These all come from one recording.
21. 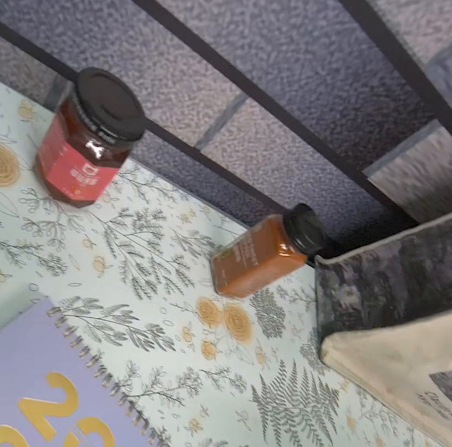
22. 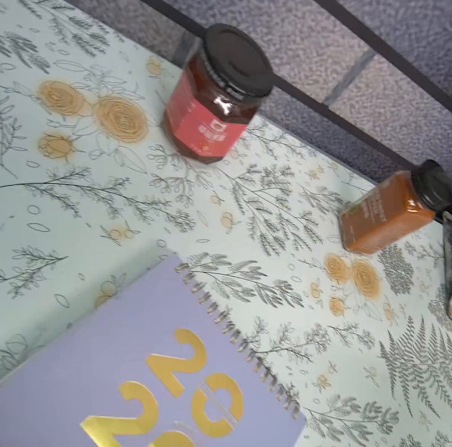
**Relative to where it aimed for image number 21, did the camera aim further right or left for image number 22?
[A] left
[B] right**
A

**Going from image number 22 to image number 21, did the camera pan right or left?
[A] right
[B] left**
A

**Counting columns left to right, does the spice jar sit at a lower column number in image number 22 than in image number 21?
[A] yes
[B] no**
B

